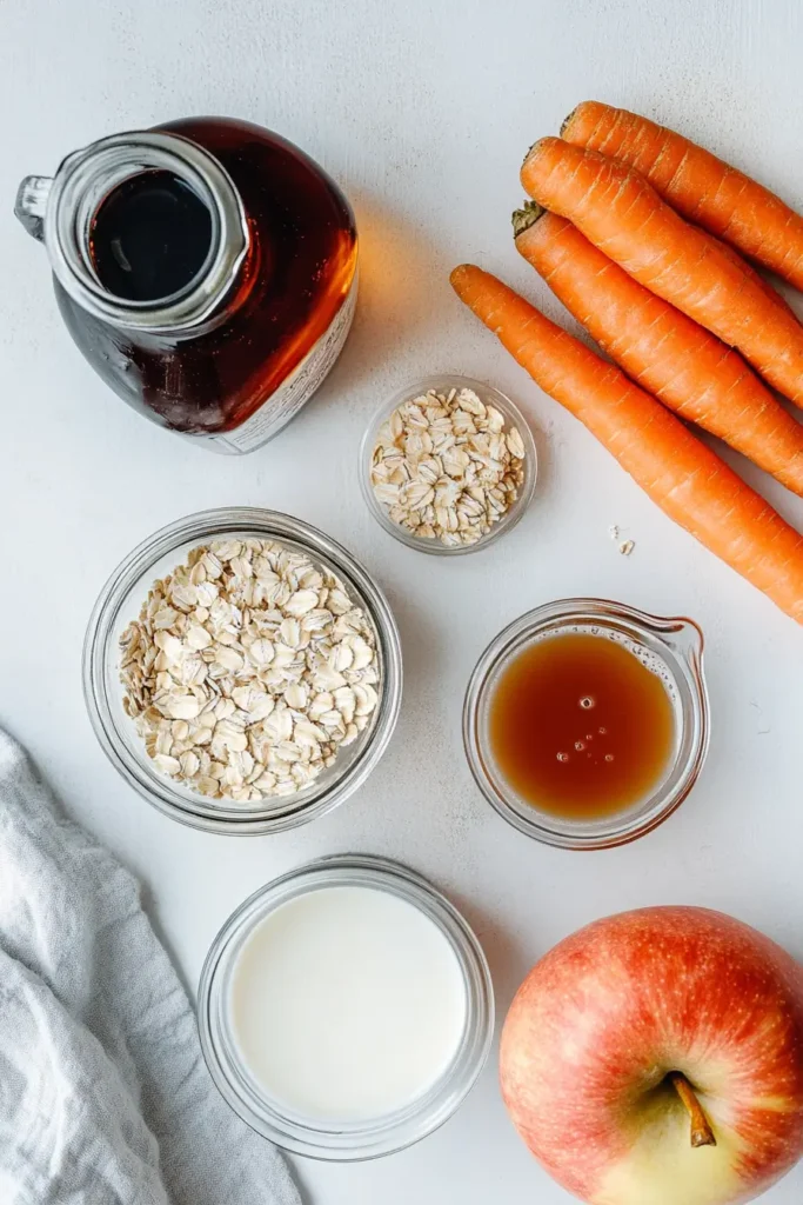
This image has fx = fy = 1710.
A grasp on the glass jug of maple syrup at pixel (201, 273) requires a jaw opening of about 3.1 inches.
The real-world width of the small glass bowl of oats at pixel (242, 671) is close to 3.4 inches.
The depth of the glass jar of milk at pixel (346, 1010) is 18.7 inches.
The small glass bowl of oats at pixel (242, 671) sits 17.9 inches from the camera.
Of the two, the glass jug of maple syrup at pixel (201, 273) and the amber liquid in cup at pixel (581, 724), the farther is the amber liquid in cup.
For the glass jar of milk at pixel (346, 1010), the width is 3.2 inches.
